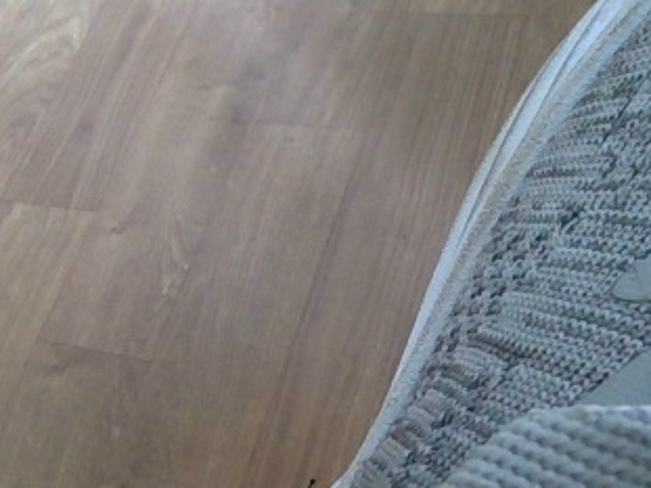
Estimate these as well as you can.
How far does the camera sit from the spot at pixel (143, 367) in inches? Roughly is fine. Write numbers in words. Twenty-five inches.
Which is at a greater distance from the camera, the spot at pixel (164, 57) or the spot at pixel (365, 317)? The spot at pixel (164, 57).
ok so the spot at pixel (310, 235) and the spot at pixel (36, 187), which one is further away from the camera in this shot The spot at pixel (36, 187).
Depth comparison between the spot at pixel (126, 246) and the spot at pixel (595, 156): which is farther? The spot at pixel (126, 246).
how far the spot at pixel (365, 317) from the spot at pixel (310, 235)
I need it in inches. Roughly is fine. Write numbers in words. Four inches.
